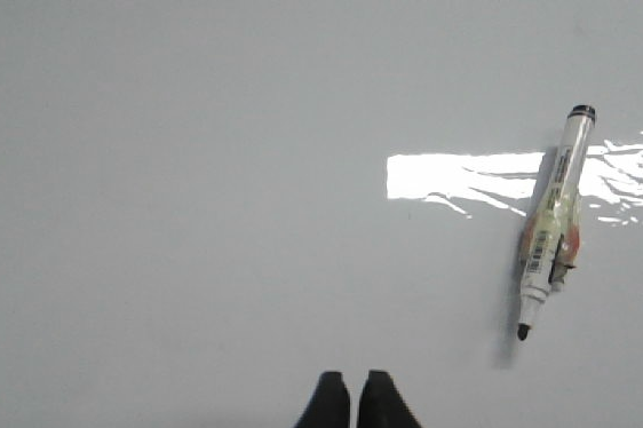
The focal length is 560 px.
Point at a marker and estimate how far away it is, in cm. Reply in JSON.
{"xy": [550, 239], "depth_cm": 29.0}
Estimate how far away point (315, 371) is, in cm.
29.0
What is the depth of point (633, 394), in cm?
29.1
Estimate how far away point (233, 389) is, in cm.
28.6
